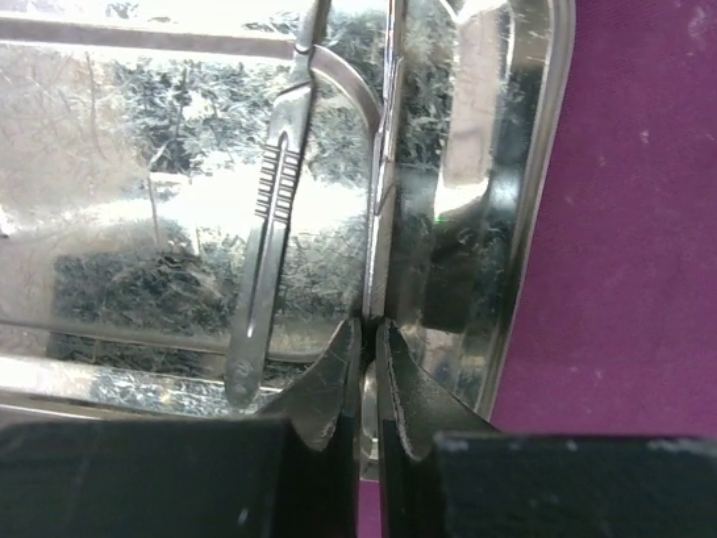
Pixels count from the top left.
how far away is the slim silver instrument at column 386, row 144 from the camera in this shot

Estimated at 4.8 inches.

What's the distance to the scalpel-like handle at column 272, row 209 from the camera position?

5.4 inches.

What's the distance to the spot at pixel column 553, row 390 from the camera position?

6.1 inches or so.

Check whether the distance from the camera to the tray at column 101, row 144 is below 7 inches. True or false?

true

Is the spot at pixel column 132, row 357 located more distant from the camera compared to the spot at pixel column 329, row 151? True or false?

true

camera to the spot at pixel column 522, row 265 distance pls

Roughly 5.1 inches from the viewpoint.

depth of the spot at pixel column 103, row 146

Maybe 5.4 inches.

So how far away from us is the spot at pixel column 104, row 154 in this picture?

Its depth is about 5.4 inches.

